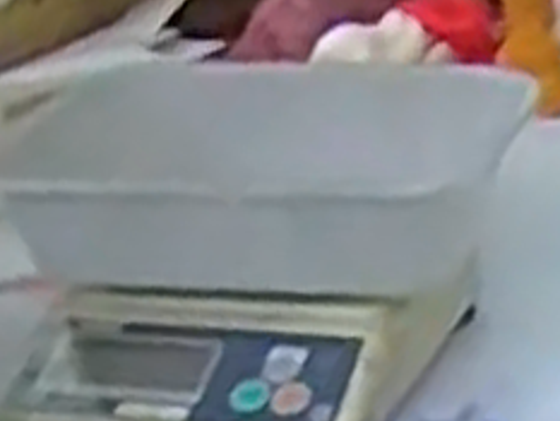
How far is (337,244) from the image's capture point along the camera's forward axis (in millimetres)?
932

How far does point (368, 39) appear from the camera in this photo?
55.79 inches

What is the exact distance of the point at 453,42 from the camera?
57.00 inches

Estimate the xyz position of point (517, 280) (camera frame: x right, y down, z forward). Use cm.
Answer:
(20.9, 6.1, 151.5)

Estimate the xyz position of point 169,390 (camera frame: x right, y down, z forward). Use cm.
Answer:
(-5.6, 9.1, 87.8)

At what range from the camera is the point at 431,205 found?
93.0cm

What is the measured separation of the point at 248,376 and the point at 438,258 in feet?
0.438

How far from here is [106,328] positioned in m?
0.918

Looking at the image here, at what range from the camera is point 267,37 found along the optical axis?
1.385 meters

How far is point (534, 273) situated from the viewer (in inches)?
59.91

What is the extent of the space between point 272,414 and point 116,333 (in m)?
0.105

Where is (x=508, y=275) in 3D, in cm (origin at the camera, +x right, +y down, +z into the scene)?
(20.0, 5.7, 151.3)

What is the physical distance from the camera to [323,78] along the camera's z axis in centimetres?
103.2

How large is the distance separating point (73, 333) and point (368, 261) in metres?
0.162

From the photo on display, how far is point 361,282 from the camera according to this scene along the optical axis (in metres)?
0.939

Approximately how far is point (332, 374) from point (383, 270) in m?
0.096
